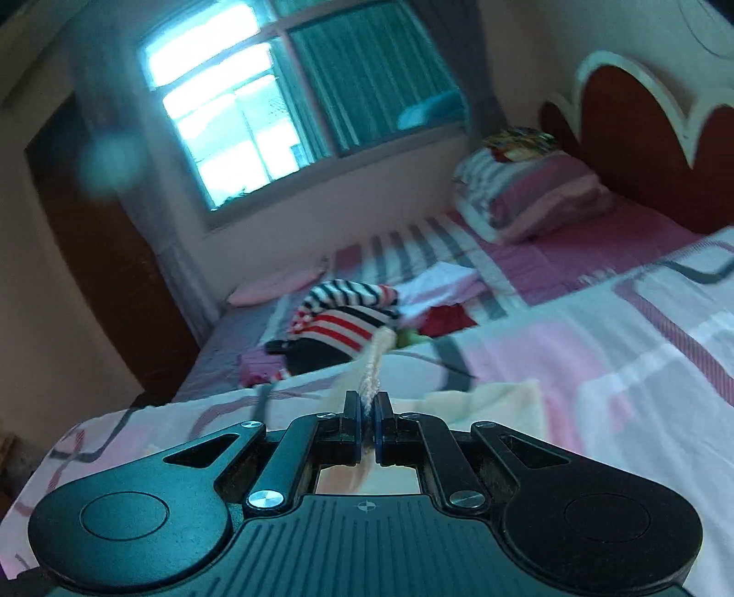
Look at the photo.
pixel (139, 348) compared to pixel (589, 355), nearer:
pixel (589, 355)
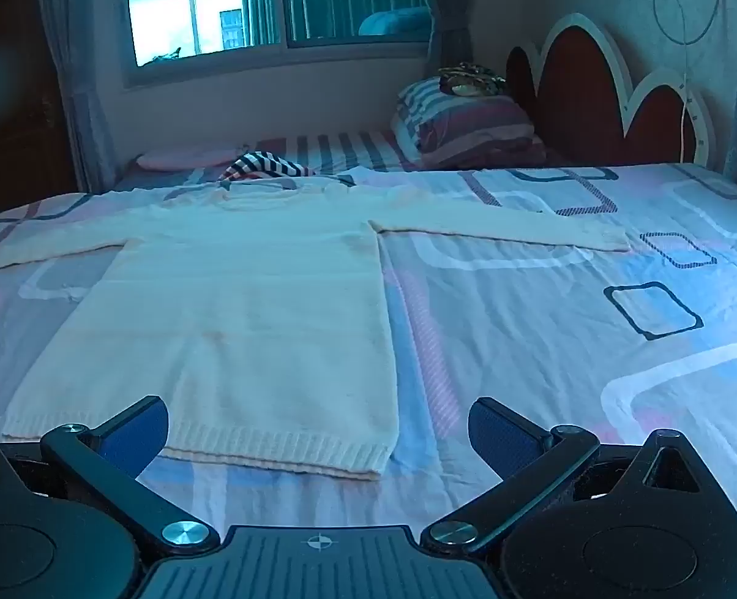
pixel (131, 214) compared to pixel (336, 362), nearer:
pixel (336, 362)
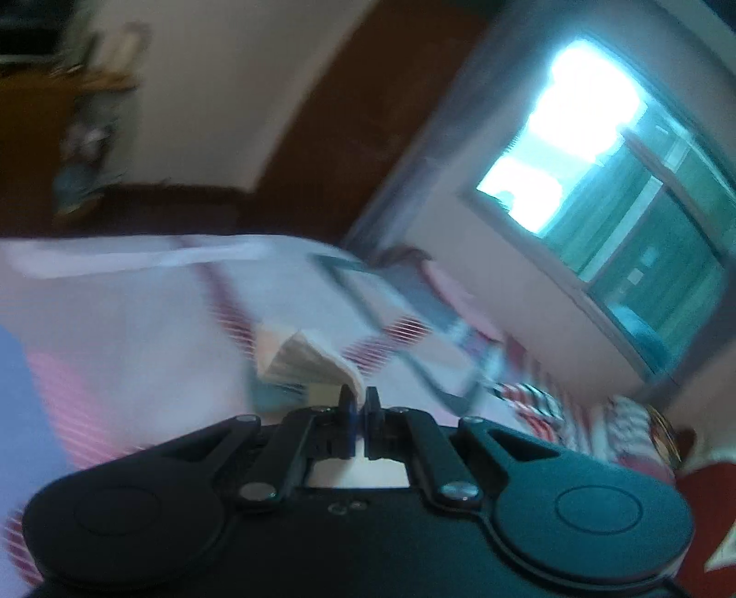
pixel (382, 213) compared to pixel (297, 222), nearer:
pixel (382, 213)
